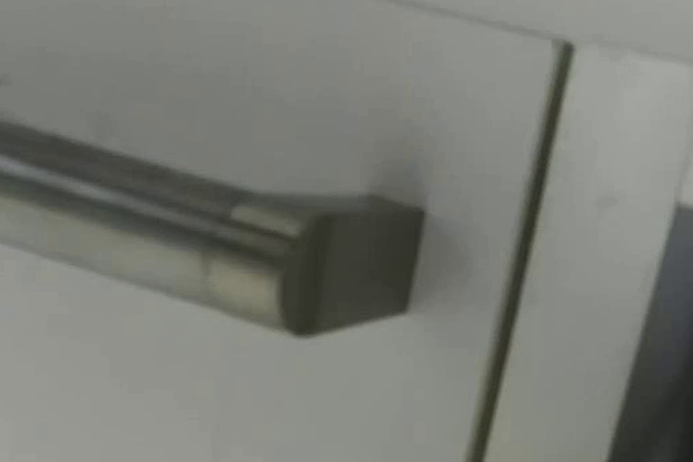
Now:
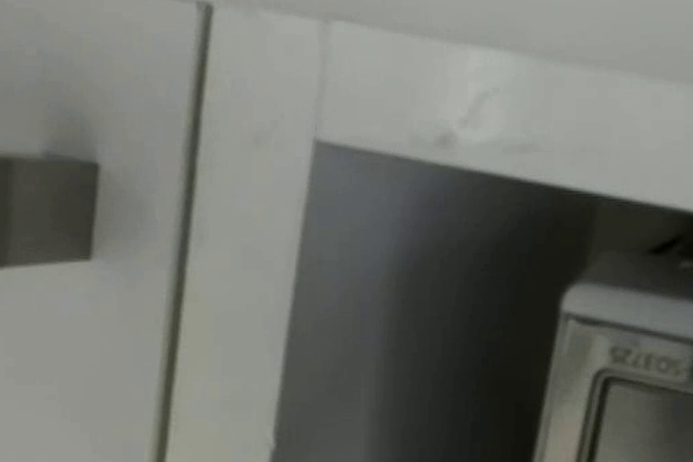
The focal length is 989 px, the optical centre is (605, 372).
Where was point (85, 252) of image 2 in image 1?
[403, 305]
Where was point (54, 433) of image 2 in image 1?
out of view
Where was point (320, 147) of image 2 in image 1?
[679, 212]
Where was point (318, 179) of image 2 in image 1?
[669, 249]
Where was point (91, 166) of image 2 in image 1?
[417, 213]
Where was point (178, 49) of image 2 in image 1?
[527, 91]
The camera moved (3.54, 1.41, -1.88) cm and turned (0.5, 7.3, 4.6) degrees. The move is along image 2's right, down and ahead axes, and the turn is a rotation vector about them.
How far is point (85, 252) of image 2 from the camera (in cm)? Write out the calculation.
In image 1: (403, 305)
Lens distortion: small
Without the rotation = (403, 305) rotated by (-0.5, -7.3, -4.6) degrees = (263, 334)
Shift in x = 263 - 85 = 178 px
Pixels from centre = 263 - 605 = -342 px
Depth = (focal length · move right - pixels from centre · move ahead) / shift = (989 · 3.54 - (-342) · (-1.88)) / 178 = (3501.06 - 642.96) / 178 = 2858.1 / 178 = 16.1 cm
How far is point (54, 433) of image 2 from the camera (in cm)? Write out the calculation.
In image 1: out of view, so can't triangulate
Depth by eye ≈ 17.0 cm
